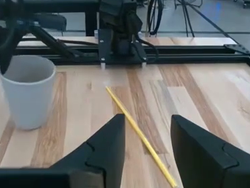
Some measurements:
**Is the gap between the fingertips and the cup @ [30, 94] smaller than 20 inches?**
Yes

